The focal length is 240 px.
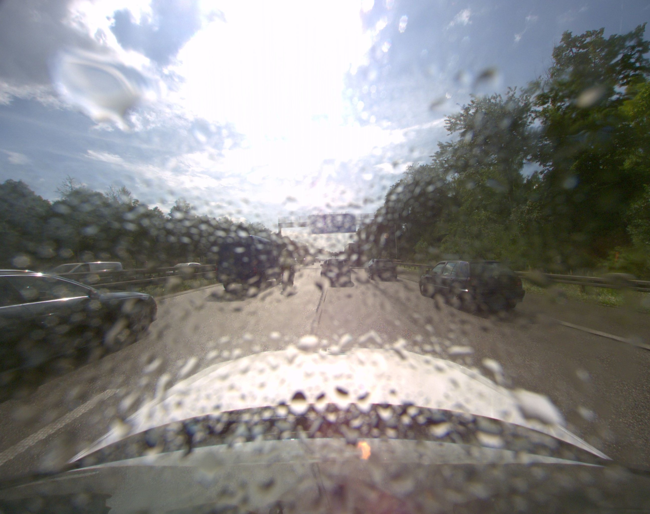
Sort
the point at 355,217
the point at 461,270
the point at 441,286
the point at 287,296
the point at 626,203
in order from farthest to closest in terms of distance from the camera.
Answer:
the point at 355,217, the point at 626,203, the point at 287,296, the point at 441,286, the point at 461,270

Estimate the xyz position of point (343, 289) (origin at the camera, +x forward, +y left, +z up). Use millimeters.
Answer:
(11358, -640, -1575)

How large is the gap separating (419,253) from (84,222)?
204ft

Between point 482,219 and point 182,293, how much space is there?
93.1ft

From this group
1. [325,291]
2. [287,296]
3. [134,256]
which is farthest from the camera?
[134,256]

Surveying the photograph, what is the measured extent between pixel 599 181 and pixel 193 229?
249 ft

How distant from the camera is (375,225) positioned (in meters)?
51.7

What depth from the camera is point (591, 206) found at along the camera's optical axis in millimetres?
13856

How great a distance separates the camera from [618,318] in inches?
223

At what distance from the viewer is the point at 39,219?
54.6 meters

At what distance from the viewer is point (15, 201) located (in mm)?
45998

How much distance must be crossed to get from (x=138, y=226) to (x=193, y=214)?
25.1 m

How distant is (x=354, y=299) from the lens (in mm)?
8791

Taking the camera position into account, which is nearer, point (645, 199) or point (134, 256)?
point (645, 199)

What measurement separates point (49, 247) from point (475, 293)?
80.7 meters

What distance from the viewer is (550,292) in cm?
929

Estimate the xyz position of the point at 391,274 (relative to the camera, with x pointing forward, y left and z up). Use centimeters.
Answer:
(1571, -399, -124)

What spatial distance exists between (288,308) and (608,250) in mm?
13374

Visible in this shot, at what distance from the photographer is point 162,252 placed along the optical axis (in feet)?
237

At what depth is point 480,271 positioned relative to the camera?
766cm

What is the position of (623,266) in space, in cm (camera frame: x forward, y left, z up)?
(986, -1193, -44)

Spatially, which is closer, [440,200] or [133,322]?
[133,322]

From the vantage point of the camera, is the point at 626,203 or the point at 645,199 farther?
the point at 626,203
